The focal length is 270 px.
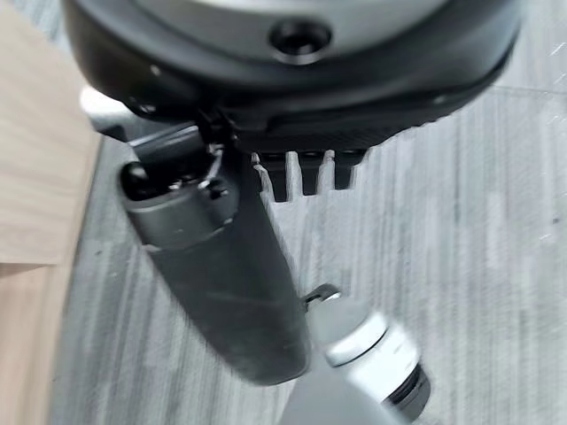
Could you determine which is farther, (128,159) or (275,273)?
(128,159)

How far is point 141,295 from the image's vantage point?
60.3 centimetres

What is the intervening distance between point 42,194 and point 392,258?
705 mm

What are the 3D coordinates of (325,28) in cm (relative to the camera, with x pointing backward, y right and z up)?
(-4.3, 0.7, 3.1)

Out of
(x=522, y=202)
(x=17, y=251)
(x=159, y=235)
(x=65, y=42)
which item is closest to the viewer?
(x=159, y=235)

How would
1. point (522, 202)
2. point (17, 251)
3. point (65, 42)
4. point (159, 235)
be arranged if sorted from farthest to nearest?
point (65, 42)
point (522, 202)
point (17, 251)
point (159, 235)

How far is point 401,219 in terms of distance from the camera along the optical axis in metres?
0.585

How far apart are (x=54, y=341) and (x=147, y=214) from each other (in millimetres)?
712

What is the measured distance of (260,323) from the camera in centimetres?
8.5

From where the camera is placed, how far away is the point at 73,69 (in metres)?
0.539

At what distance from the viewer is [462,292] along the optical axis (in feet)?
1.820

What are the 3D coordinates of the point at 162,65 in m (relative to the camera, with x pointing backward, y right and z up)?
(-0.044, -0.020, 0.026)

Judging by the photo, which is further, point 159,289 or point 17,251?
point 159,289

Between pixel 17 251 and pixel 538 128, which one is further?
pixel 538 128

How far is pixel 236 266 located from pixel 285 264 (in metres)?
0.019

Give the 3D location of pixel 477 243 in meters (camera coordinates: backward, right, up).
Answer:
(-0.566, 0.411, -0.046)

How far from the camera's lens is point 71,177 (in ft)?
1.865

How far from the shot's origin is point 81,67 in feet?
0.159

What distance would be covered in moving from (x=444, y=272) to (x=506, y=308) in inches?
5.37

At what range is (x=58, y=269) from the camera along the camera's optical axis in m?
0.566

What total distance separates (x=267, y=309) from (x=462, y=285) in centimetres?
61.5

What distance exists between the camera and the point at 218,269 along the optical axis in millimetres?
74

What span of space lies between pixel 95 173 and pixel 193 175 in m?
0.719
